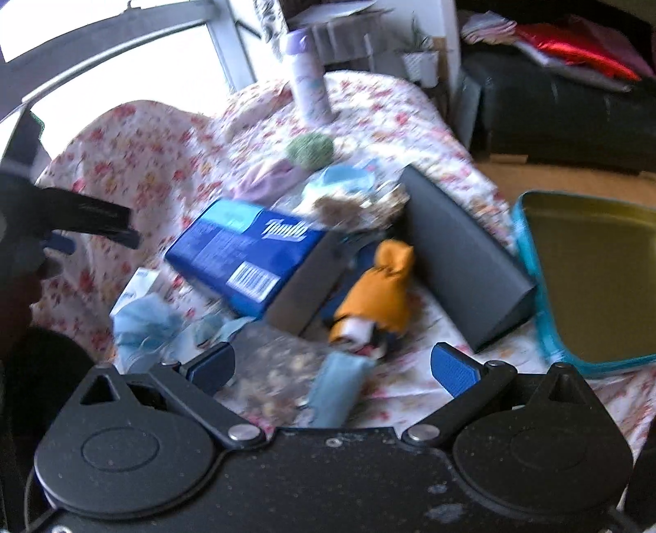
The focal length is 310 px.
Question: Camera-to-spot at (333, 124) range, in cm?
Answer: 51.5 cm, roughly.

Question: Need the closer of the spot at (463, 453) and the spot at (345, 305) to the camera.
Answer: The closer one is the spot at (463, 453).

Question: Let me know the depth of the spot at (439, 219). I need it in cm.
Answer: 23.3 cm or so.

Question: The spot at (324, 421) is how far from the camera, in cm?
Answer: 17.8 cm, roughly.

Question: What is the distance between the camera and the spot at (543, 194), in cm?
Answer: Depth: 27.7 cm.

